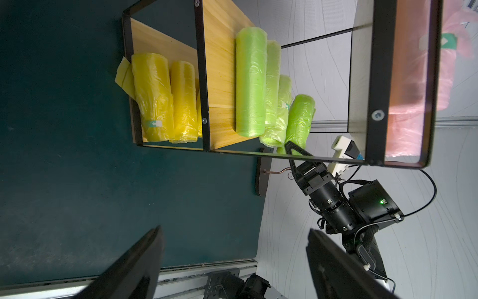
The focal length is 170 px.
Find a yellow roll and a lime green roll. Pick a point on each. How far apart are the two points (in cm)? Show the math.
Yellow roll: at (153, 96), depth ≈ 25.8 cm
Lime green roll: at (301, 113), depth ≈ 36.5 cm
Difference across the image ≈ 26.9 cm
Depth difference = 36.5 - 25.8 = 10.7 cm
Straight-line distance = √(difference across the image² + depth difference²) = √(26.9² + 10.7²) = 28.9 cm
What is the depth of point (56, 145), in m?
0.216
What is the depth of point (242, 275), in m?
0.670
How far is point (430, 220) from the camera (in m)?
0.635
